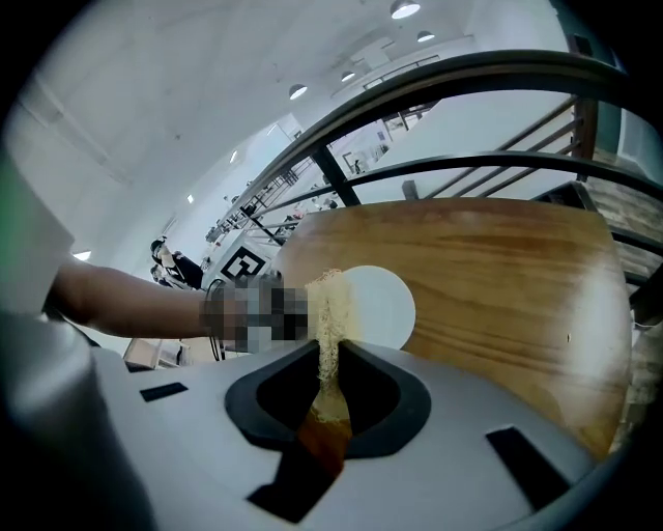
less depth (the spot at 377,225 vs the spot at 336,243): The spot at 377,225.
dist the spot at 431,189 to the plate at 381,306: 215 cm.
the sponge at 328,312 to the spot at 427,308 dist: 21 cm.
measured depth of the spot at 316,328: 10 cm.
the plate at 381,306 depth: 28 cm.
